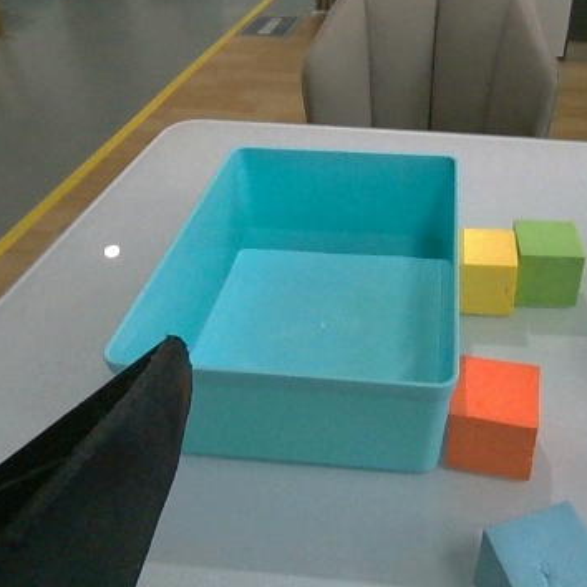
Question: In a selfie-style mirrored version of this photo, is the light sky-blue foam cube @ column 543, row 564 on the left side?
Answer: yes

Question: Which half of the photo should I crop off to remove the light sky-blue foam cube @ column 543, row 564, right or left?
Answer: right

